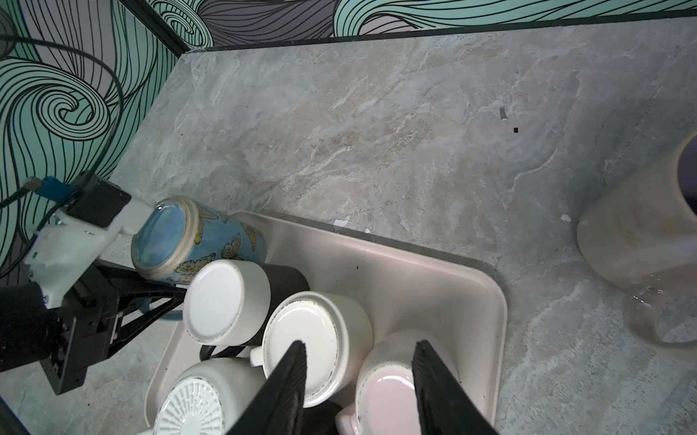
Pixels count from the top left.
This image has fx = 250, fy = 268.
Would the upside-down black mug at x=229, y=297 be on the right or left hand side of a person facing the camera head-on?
right

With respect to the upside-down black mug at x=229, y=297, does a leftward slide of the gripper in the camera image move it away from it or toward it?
toward it

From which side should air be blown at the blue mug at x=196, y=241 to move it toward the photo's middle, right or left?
left

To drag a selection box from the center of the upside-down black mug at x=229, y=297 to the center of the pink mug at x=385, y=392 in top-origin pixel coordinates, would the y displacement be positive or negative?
positive

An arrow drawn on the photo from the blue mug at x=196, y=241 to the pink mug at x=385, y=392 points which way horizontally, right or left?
right

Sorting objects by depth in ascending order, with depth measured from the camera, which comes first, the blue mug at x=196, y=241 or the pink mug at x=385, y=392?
the pink mug

